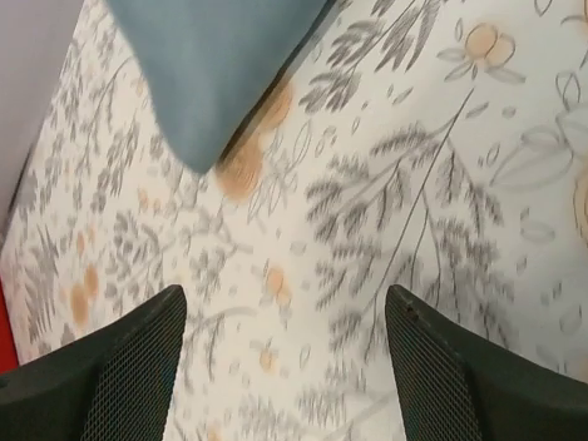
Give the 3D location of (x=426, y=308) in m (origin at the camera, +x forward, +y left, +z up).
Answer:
(0.123, -0.033, -0.022)

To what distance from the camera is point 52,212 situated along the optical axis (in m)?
0.476

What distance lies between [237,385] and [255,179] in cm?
11.3

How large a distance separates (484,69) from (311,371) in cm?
14.6

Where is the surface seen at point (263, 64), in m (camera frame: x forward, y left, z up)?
(0.218, 0.013, 0.068)

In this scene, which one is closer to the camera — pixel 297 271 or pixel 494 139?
pixel 494 139

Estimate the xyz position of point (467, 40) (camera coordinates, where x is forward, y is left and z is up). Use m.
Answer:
(0.166, -0.058, 0.060)

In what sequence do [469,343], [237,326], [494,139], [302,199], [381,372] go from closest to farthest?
[469,343] < [494,139] < [381,372] < [302,199] < [237,326]

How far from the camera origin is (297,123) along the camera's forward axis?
8.87 inches

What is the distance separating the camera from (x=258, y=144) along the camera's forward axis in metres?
0.246

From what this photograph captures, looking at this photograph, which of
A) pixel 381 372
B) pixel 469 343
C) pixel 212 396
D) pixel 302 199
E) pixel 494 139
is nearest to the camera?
pixel 469 343

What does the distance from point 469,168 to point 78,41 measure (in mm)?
364

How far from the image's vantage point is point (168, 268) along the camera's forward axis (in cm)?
31.5

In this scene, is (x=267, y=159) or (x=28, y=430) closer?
(x=28, y=430)

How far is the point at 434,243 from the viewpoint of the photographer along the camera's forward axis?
0.178 m

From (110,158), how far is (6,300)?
367mm

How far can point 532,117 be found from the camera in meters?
0.152

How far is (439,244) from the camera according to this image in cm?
17.7

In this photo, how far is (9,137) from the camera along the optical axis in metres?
0.532

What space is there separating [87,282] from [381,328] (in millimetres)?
306

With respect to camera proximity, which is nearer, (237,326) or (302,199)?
(302,199)

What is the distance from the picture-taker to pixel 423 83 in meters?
0.179

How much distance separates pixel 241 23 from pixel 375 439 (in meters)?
0.184
